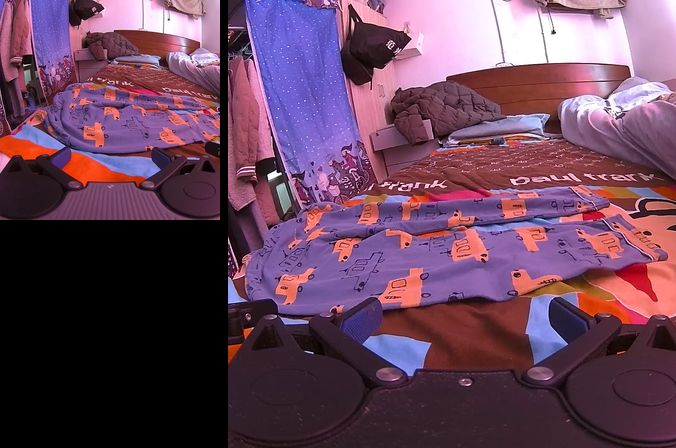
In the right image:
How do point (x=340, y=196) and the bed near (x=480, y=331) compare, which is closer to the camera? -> the bed near (x=480, y=331)
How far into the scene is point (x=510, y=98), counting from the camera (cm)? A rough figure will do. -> Roughly 170 cm from the viewpoint.
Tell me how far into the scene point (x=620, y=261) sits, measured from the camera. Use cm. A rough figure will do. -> Maybe 23 cm.
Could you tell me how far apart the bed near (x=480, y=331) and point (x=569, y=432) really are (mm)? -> Approximately 150 mm.
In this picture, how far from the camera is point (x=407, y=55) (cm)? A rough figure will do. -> It's 180 cm away.
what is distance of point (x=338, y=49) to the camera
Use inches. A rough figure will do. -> I'd estimate 44 in.
